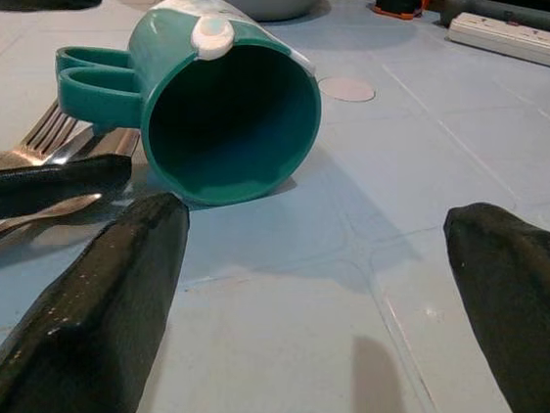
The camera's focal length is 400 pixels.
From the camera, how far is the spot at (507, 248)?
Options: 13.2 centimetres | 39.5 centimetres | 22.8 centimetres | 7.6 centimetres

7.6 centimetres

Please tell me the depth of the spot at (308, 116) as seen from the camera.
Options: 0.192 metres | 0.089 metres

0.192 metres

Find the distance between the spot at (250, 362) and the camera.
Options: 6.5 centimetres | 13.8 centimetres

13.8 centimetres

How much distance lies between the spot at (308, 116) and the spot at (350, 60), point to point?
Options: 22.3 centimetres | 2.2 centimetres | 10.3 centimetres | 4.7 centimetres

22.3 centimetres

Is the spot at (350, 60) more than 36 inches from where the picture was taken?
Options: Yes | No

No

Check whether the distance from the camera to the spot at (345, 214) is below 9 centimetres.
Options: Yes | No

No

